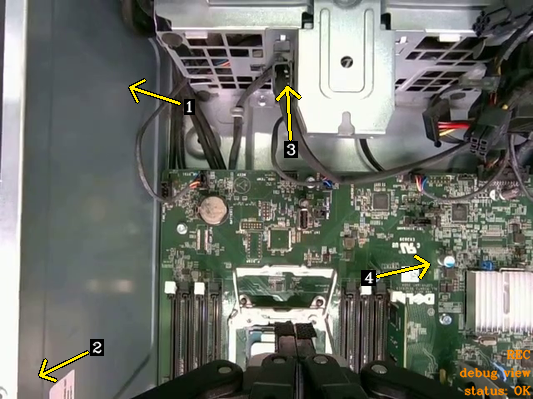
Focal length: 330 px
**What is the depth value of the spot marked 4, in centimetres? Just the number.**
24.1

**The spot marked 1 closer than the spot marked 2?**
no

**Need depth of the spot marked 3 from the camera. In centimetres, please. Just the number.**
17.5

